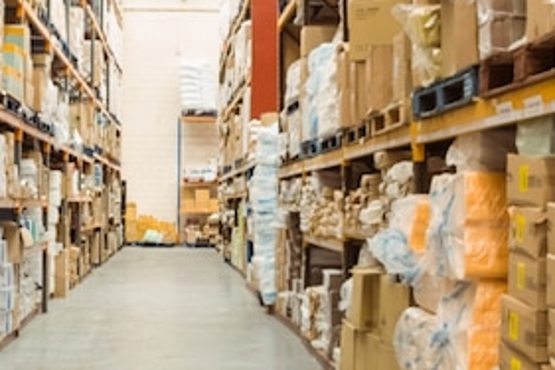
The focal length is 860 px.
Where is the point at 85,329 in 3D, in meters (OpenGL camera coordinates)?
(-1.79, -1.35, -7.85)

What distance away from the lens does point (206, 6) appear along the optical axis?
23.5 meters

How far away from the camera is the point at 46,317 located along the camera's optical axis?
860 centimetres

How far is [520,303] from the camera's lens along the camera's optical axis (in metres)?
3.14

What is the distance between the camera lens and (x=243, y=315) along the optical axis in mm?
9088

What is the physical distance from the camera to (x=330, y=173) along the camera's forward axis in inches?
286

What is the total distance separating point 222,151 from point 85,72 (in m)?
4.66

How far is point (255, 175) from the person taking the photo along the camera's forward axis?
33.2 ft

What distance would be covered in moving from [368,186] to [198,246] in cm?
1691

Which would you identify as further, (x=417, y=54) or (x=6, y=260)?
(x=6, y=260)

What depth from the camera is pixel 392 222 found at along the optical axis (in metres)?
4.36

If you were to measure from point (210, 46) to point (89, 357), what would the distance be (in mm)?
17697

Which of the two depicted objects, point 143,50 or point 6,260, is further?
point 143,50

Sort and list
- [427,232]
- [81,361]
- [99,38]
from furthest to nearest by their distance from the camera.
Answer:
[99,38] > [81,361] > [427,232]

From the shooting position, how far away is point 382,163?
201 inches

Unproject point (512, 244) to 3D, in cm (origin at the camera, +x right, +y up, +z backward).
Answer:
(83, -21, -322)

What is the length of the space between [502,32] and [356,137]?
2.35 metres

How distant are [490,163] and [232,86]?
33.8 feet

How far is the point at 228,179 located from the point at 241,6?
437 centimetres

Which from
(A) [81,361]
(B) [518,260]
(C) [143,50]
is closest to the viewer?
(B) [518,260]

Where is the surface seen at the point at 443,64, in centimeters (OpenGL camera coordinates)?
(74, 55, -403)

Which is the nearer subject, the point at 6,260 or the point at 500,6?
the point at 500,6

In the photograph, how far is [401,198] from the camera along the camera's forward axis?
177 inches
